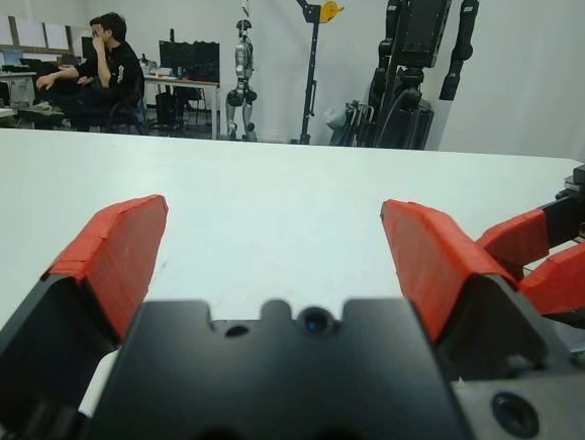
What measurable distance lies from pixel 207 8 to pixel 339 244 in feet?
12.341

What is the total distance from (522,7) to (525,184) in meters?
2.554

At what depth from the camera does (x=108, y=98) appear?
7.566 feet

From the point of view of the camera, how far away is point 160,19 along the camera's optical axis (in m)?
3.239

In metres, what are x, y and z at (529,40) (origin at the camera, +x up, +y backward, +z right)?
(1.310, -2.326, 1.739)

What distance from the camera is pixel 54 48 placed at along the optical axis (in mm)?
3395

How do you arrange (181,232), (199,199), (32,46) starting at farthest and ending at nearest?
(32,46), (199,199), (181,232)

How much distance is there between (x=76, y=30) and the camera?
134.93 inches

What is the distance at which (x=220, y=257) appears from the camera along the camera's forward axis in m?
0.248

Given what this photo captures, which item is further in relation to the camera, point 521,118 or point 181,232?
point 521,118

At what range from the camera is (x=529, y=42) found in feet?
7.650

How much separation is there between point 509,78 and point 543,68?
234 millimetres

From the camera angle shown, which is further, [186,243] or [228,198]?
[228,198]

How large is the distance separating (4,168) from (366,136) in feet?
6.283

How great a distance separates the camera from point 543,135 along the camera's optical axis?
8.335 ft

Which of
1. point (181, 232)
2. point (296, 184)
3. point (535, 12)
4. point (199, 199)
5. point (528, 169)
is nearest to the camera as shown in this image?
point (181, 232)

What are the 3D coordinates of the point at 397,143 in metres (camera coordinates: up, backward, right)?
(0.453, -1.861, 0.620)

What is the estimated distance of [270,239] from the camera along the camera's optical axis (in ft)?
0.939

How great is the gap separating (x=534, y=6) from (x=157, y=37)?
339.7 centimetres

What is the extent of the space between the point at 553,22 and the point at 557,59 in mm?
256

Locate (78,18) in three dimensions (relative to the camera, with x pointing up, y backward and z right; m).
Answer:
(2.215, -3.263, -2.355)

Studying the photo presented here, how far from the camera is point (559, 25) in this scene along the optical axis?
2261 mm
